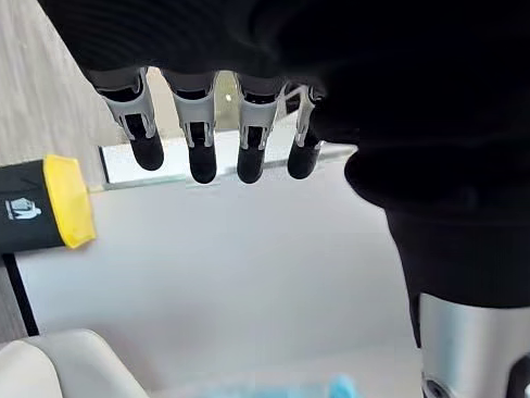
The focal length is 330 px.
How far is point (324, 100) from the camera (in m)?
0.066
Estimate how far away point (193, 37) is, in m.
0.064
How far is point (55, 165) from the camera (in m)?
1.099
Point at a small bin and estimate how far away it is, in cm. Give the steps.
Pixel: (32, 204)
Edge pixels: (6, 166), (23, 249)
Size in the image = sqrt((23 - 6)^2 + (249 - 166)^2) = 85 px
Actual size: about 28.9 cm
Depth = focal length * actual size / size in the image = 330 * 28.9 / 85 = 112.2 cm
